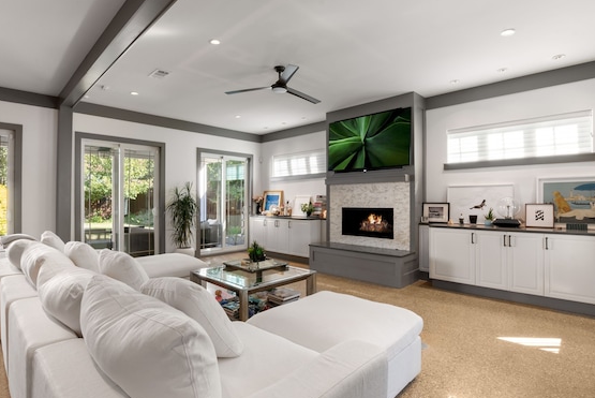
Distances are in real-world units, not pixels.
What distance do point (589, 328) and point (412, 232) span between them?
2.13 meters

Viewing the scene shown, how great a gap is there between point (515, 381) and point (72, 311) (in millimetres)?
2676

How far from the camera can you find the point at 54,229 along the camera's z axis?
16.0ft

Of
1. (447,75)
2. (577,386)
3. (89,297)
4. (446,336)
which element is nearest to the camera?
(89,297)

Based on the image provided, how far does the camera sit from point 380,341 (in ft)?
6.32

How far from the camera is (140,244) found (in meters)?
5.90

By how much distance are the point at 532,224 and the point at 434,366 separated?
102 inches

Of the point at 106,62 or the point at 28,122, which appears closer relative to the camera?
the point at 106,62

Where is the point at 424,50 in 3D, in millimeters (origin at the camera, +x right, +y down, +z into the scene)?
(1315, -1543, 3441)

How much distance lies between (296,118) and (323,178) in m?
1.27

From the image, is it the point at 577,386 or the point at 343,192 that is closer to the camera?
the point at 577,386

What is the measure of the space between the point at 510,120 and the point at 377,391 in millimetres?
4272

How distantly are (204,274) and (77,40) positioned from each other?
2622 mm

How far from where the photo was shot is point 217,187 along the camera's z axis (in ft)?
23.3

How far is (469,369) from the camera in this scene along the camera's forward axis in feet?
8.00

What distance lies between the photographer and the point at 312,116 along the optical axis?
6.13m

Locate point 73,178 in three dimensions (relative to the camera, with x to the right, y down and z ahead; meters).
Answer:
(-3.48, -0.32, 5.12)

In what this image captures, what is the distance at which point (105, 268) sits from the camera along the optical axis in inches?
76.7

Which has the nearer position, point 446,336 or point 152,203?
point 446,336

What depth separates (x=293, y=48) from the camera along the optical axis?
11.0 ft

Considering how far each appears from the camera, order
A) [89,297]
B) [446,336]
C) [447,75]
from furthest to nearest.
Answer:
1. [447,75]
2. [446,336]
3. [89,297]

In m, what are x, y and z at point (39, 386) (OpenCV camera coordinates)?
(-0.89, 0.64, 1.16)

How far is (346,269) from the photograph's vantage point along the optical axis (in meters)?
5.10
